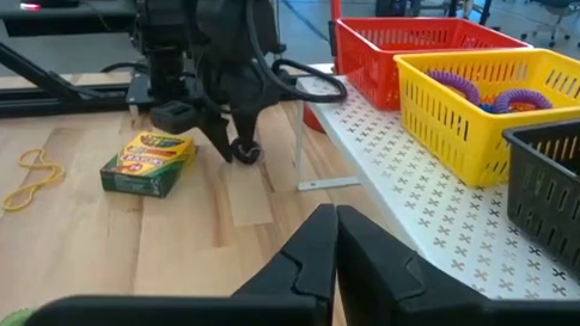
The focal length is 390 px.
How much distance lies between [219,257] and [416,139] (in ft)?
0.696

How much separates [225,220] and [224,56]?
0.170 meters

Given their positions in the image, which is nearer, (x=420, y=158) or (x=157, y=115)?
(x=420, y=158)

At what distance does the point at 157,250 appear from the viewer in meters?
0.378

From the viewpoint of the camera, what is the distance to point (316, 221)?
0.091 m

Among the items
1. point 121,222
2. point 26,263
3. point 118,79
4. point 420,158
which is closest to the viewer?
point 420,158

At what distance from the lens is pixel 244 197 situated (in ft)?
1.486

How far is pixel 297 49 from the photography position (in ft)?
10.595

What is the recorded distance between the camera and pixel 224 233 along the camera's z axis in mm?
402

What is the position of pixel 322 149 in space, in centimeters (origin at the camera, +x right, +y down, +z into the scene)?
(4.6, -1.9, 55.0)

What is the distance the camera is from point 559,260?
0.607 ft

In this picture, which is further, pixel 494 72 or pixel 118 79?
pixel 118 79

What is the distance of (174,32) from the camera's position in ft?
1.872

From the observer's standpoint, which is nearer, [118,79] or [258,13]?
[258,13]

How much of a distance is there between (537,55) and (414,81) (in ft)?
0.455

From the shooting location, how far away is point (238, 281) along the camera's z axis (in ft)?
1.150

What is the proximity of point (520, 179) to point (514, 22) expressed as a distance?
16.230 feet

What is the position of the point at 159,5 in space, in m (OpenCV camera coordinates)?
(-0.183, -0.223, 0.546)

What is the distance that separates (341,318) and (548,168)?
207mm

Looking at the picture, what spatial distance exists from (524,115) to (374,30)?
226 mm

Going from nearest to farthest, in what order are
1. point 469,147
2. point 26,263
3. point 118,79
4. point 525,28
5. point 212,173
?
1. point 469,147
2. point 26,263
3. point 212,173
4. point 118,79
5. point 525,28

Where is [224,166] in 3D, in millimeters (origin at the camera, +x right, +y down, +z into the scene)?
(-84, 4, 505)

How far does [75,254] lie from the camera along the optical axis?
370 millimetres
